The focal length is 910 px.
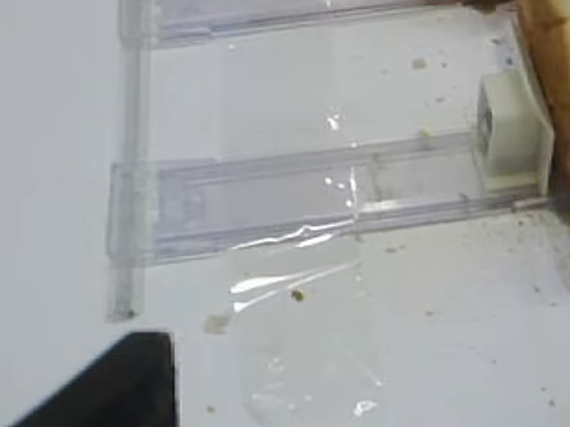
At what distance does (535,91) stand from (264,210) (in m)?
0.107

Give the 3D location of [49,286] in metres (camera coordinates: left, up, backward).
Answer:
(0.080, -0.025, -0.324)

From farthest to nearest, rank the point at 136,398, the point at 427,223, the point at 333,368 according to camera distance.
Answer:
the point at 427,223 > the point at 333,368 > the point at 136,398

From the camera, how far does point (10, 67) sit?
1.255ft

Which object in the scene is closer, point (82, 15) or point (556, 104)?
point (556, 104)

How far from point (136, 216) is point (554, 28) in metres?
0.163

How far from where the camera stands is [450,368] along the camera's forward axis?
0.943 ft

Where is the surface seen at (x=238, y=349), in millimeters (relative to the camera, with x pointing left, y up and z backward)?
(15, -44, -302)

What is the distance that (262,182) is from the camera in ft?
1.101

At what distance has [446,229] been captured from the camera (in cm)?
31.4

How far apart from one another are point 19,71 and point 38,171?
0.053 m

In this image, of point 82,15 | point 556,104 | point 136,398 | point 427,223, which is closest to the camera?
point 136,398

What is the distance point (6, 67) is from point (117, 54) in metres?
0.045

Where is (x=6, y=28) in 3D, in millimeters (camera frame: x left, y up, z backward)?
(116, 78, -395)

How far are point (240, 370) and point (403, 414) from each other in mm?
55

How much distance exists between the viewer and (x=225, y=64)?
0.369 meters

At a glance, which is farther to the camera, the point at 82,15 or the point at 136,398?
the point at 82,15

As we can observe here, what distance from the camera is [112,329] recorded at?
1.024 ft

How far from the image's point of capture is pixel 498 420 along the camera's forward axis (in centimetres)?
27.7

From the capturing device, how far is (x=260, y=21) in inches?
14.89

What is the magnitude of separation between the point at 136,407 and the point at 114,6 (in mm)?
314

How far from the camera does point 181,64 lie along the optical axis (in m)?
0.372

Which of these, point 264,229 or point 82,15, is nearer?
point 264,229
